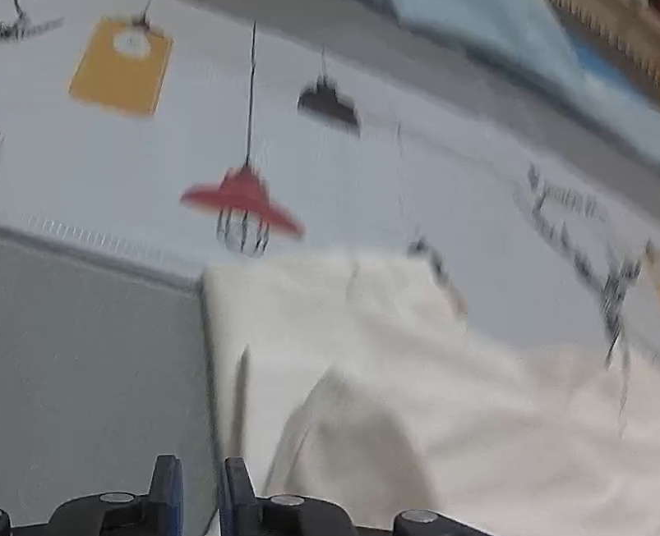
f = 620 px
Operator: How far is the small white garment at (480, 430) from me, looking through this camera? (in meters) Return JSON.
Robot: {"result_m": 0.336}
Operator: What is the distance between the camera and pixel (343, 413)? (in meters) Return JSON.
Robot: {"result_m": 0.252}
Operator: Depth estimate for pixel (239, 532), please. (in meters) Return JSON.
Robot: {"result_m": 0.103}
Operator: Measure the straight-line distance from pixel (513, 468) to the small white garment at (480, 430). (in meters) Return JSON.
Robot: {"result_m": 0.031}
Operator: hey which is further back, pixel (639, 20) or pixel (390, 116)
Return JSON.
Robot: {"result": "pixel (639, 20)"}
